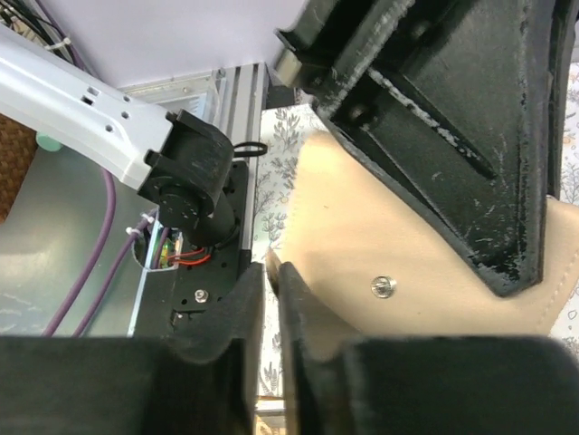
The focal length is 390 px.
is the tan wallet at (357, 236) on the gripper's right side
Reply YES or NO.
YES
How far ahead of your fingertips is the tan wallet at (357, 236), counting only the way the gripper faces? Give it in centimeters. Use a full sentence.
In the pointing direction, the distance still to close between the jaws and the tan wallet at (357, 236) is 1.3cm.
